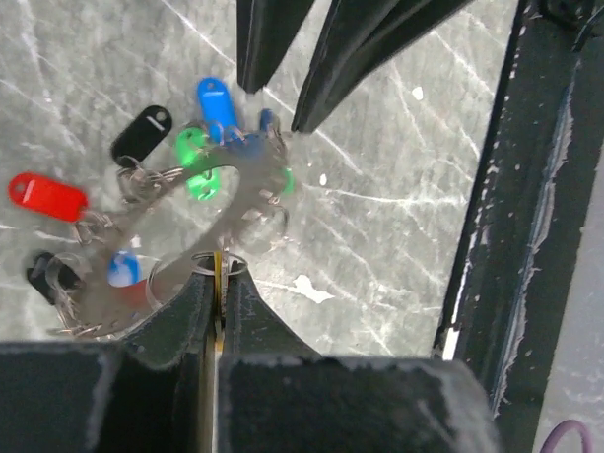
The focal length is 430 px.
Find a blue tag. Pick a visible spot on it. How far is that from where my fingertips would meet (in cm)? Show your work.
Where the fingertips would meet: pixel (226, 269), depth ≈ 14.9 cm
Blue tag: pixel (124, 268), depth ≈ 27.5 cm
Forward = object depth − fingertip depth = 27.5 − 14.9 = 12.6 cm
Right of the fingertips ≈ -7.1 cm
Down from the fingertips ≈ 1.4 cm
Total distance = √(forward² + right² + down²) = √(12.6² + (-7.1)² + 1.4²) = 14.5 cm
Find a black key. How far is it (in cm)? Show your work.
Pixel: (142, 135)
Edge pixels: (116, 162), (167, 111)
Span in the image = √((167 − 116)² + (162 − 111)²) = 72 px
Actual span ≈ 4.8 cm
Distance = focal length × actual span ÷ span in the image = 430 × 4.8 ÷ 72 = 28.7 cm
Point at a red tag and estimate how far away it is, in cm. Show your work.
Pixel: (49, 197)
Edge pixels: (10, 184), (84, 208)
Span in the image = √((84 − 10)² + (208 − 184)²) = 78 px
Actual span ≈ 4.7 cm
Distance = focal length × actual span ÷ span in the image = 430 × 4.7 ÷ 78 = 25.9 cm
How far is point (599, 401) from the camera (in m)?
0.40
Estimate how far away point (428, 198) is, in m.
0.34
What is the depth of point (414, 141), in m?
0.34
